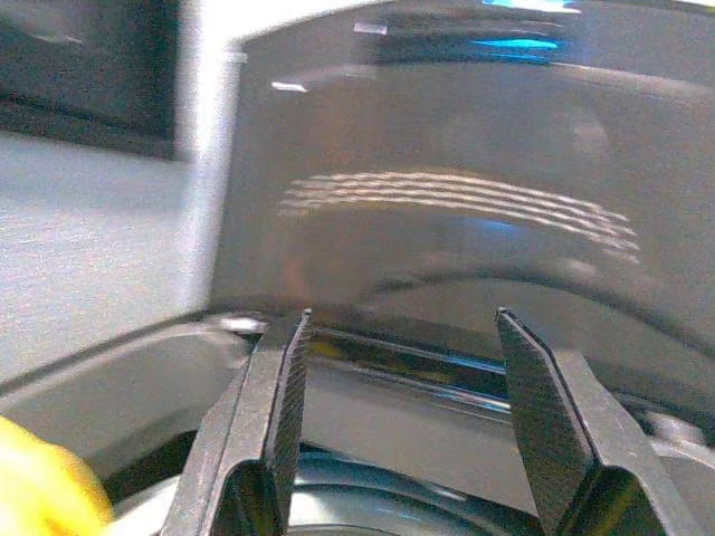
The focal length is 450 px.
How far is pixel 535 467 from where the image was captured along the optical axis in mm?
88

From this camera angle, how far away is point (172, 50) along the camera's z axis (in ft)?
1.88

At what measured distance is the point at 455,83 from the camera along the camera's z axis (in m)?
0.36

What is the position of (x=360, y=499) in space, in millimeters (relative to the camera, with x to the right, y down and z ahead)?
(3, 222, 415)

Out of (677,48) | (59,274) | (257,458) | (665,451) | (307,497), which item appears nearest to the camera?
(257,458)

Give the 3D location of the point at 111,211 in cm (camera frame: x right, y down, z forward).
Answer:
(-28.6, -5.8, 51.9)

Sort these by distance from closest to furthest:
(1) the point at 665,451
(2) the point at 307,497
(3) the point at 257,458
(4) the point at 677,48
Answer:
(3) the point at 257,458 < (1) the point at 665,451 < (4) the point at 677,48 < (2) the point at 307,497

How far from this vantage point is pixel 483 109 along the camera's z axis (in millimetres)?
356

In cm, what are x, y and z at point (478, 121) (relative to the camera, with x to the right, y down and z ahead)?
(9.7, -11.3, 35.8)

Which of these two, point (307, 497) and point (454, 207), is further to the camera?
point (307, 497)

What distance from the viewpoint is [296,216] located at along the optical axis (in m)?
0.42

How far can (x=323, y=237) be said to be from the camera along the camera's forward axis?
41.2 cm

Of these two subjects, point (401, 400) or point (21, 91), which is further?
point (21, 91)

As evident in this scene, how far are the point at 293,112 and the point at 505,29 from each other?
0.19 m

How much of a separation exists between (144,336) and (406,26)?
338 mm

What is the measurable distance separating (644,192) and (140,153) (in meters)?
0.52

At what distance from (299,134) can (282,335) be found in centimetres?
35.0

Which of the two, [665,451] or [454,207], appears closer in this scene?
[665,451]

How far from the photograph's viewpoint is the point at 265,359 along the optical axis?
0.09 meters

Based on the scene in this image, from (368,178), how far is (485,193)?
102 millimetres

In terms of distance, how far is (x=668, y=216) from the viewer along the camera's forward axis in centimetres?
31.4

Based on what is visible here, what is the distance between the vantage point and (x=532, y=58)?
0.34 metres

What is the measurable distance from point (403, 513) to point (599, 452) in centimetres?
38.3
